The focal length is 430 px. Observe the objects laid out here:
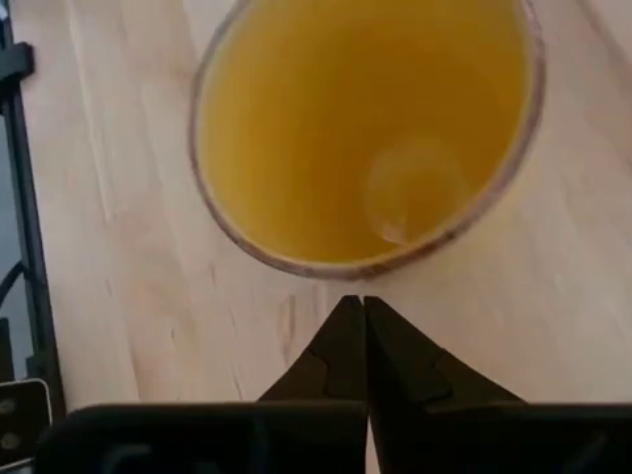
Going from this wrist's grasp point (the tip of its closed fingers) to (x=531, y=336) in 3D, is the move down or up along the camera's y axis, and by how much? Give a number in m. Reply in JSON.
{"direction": "down", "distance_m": 0.020}

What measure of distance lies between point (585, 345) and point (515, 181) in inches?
2.81

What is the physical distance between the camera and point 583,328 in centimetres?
16.1

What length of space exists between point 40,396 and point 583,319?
0.911 ft

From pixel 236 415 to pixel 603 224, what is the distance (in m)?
0.18

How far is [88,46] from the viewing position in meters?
0.30

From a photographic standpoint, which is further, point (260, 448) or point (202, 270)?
point (202, 270)

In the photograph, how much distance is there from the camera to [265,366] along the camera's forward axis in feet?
0.69

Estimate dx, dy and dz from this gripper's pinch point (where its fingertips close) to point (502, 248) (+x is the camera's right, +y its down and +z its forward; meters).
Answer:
(0.065, -0.015, 0.069)

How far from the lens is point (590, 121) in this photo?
172mm

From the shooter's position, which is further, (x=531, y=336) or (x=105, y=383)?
(x=105, y=383)

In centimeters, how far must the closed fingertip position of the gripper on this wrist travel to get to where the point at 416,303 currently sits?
8.5

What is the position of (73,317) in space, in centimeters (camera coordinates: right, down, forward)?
(-14.9, 5.0, 26.5)

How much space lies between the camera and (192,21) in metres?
0.27

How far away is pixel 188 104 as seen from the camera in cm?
25.8

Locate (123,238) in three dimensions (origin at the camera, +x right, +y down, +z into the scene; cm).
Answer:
(-11.6, 0.1, 26.0)

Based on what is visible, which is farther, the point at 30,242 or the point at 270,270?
the point at 30,242

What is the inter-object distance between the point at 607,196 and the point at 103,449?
19.0cm

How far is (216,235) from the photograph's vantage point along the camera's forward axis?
9.20 inches

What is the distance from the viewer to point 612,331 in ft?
0.52

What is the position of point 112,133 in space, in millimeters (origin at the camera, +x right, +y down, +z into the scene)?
(-131, -67, 279)

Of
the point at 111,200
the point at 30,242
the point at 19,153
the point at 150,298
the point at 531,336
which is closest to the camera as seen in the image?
the point at 531,336

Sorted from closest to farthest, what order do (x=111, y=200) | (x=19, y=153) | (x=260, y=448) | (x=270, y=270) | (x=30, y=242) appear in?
(x=260, y=448), (x=270, y=270), (x=111, y=200), (x=30, y=242), (x=19, y=153)

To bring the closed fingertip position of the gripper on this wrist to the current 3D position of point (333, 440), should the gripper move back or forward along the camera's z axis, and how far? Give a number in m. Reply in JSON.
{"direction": "back", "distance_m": 0.073}

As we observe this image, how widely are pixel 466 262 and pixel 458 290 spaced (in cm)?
1.2

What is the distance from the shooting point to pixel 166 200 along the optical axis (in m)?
0.25
